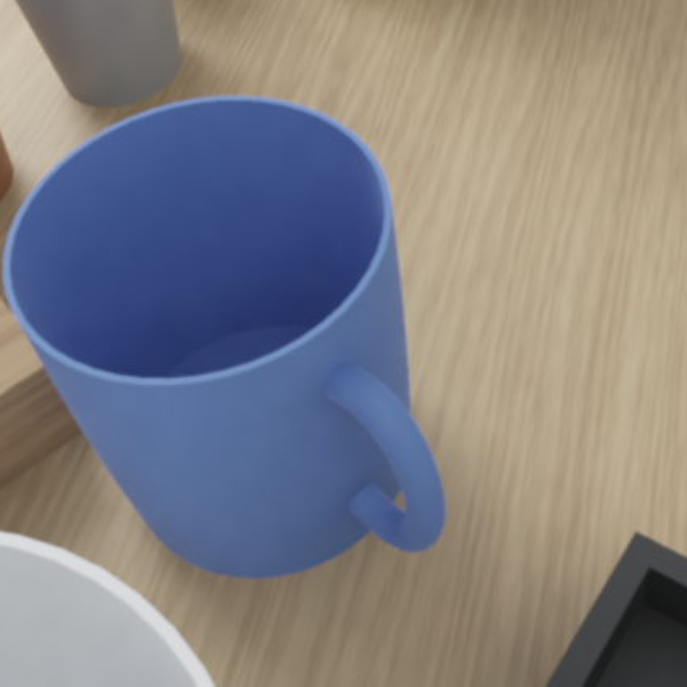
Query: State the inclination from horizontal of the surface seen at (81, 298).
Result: about 89°
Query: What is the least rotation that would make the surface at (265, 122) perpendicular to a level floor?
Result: about 0°
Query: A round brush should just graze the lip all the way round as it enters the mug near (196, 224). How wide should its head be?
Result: about 0.094 m
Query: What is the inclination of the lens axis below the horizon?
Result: about 52°
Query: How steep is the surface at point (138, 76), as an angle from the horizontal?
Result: about 84°
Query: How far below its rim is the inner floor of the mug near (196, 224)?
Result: about 0.096 m
